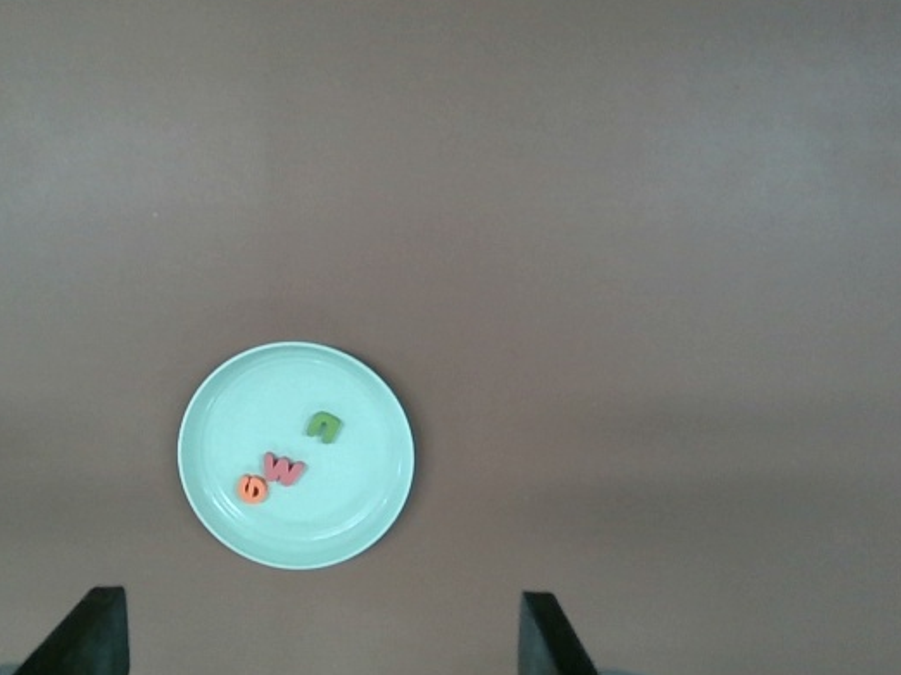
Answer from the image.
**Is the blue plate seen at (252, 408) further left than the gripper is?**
yes

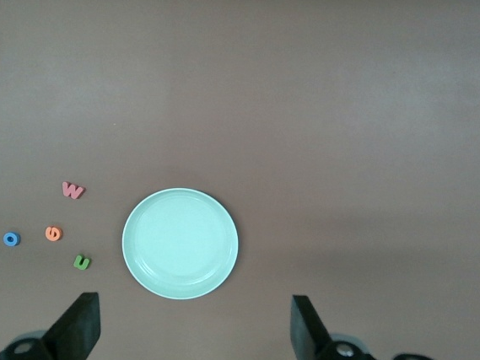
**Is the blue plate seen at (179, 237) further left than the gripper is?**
yes

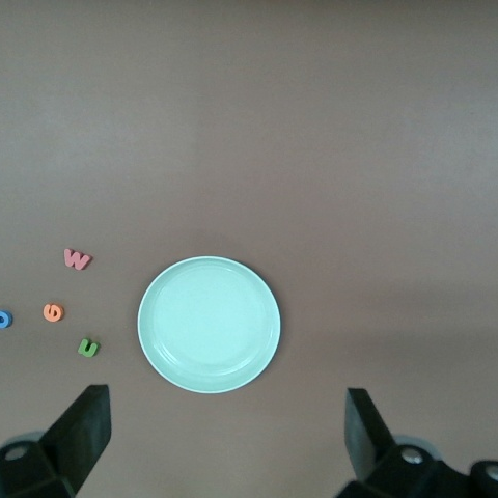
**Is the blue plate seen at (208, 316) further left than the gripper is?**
yes

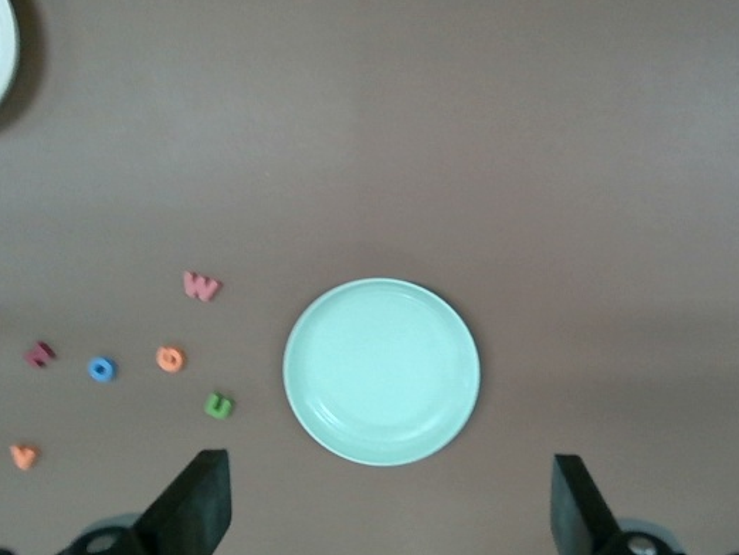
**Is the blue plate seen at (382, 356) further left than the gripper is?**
yes

